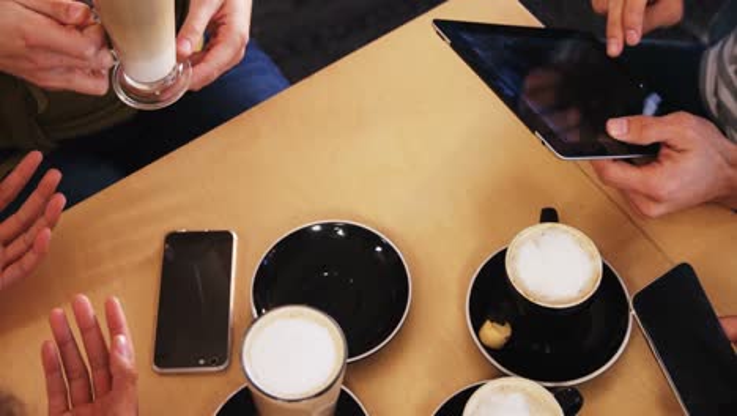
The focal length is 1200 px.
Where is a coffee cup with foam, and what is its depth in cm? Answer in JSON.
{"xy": [553, 265], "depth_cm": 105.2}
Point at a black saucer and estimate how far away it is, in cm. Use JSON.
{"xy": [339, 281], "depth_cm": 112.3}
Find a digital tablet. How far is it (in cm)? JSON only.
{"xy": [556, 85], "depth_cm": 115.2}
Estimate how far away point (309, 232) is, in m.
1.136
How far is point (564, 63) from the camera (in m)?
1.171
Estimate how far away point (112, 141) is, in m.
1.385
